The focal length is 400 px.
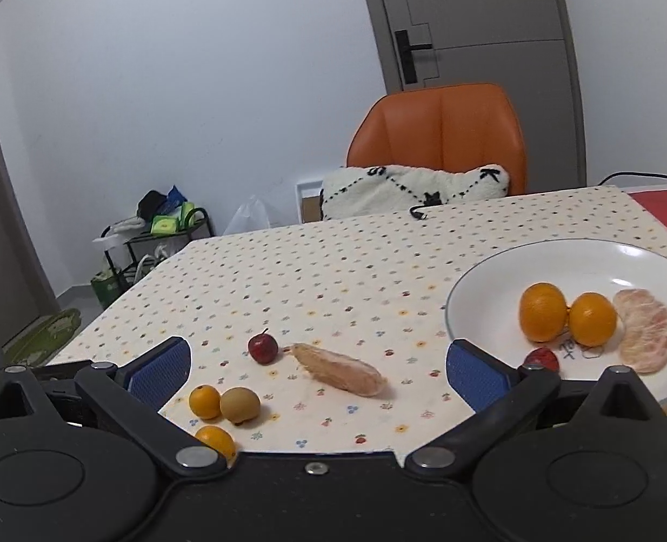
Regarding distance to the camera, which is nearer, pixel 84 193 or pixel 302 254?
pixel 302 254

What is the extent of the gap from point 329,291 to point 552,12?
173.0cm

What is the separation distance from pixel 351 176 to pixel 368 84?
2.871 feet

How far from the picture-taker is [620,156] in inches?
47.42

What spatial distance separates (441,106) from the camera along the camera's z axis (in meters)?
0.96

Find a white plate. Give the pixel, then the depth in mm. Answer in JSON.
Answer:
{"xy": [484, 281], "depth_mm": 312}

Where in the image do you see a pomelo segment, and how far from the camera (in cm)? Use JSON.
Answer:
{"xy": [645, 330], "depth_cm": 21.6}

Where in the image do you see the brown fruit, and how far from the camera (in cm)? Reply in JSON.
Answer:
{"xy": [240, 405], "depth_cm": 26.0}

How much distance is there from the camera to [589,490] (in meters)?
0.04

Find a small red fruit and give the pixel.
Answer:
[541, 360]

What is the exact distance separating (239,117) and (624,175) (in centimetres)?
170.4

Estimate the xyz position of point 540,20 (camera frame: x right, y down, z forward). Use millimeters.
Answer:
(917, -1061, 1332)

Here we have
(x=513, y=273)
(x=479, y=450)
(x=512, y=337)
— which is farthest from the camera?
(x=513, y=273)

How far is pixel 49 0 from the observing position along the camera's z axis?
62.25 inches

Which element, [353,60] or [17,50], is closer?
[353,60]

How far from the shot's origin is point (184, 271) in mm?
559

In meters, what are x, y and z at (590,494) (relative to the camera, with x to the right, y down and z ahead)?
(0.038, 0.034, 0.044)

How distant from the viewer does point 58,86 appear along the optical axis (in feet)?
6.05

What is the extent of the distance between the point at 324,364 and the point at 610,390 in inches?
8.49

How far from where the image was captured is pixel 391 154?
102.7 cm

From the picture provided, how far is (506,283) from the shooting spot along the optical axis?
1.036 feet
